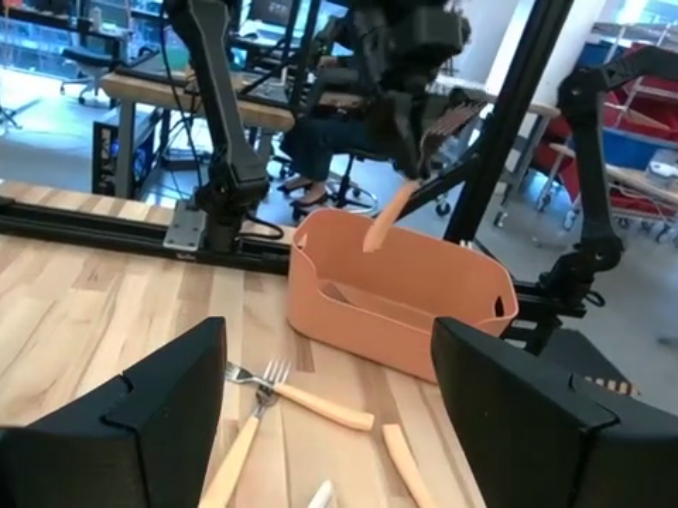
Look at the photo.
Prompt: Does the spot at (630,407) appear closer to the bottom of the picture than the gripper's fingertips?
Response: Yes.

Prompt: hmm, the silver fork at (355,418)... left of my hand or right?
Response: Right.

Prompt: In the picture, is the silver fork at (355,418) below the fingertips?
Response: Yes.

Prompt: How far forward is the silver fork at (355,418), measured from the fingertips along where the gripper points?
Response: 28.4 cm.

